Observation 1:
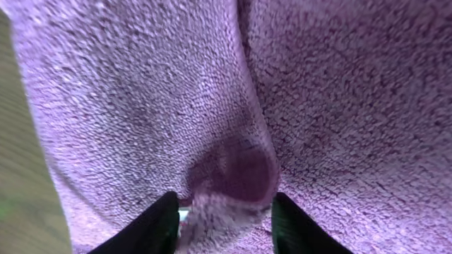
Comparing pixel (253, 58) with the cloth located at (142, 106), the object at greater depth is the cloth located at (142, 106).
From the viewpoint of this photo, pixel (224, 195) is 116 millimetres away.
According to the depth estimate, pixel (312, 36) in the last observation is 80 millimetres from the camera.
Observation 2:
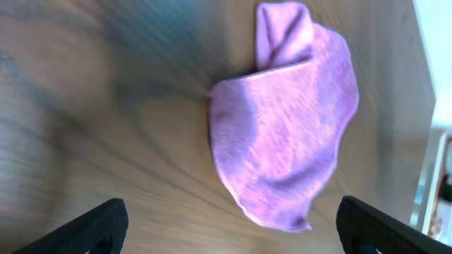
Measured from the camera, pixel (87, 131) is 156 millimetres away.
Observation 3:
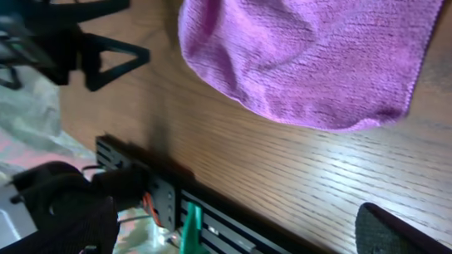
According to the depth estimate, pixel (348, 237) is 217 millimetres from the camera.
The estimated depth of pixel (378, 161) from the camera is 193 millimetres.
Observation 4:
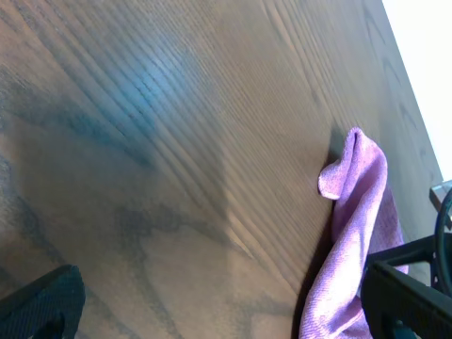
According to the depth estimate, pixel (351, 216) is 299 millimetres from the camera.
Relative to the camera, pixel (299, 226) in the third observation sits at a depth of 250 millimetres.
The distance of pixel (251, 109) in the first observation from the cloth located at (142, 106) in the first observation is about 53 millimetres.
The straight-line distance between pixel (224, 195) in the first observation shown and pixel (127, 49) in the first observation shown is 82 millimetres.
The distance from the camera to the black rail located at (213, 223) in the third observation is 317 millimetres.
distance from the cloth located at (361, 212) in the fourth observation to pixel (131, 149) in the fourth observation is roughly 228 millimetres
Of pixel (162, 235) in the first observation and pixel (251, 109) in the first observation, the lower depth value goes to pixel (162, 235) in the first observation.
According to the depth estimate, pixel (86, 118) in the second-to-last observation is 652 millimetres from the camera.
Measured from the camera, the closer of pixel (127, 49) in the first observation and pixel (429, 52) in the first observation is pixel (429, 52) in the first observation.
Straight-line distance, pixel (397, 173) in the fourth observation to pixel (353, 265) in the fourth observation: 291 millimetres.
